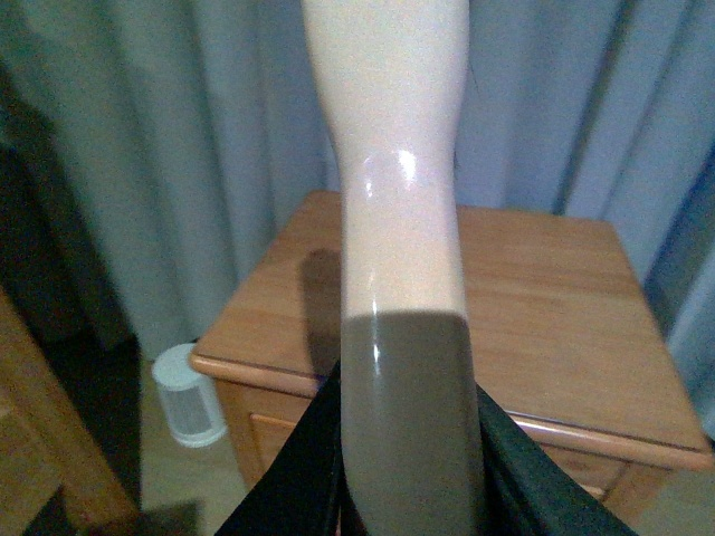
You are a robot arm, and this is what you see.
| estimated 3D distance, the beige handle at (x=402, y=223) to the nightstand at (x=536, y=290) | 494 millimeters. |
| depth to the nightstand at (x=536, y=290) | 530 millimeters. |
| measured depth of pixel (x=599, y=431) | 379 millimeters. |
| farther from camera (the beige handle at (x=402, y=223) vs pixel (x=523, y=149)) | Pixel (x=523, y=149). |
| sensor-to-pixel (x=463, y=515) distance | 67 millimeters. |
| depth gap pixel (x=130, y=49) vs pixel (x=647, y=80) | 96 millimeters. |
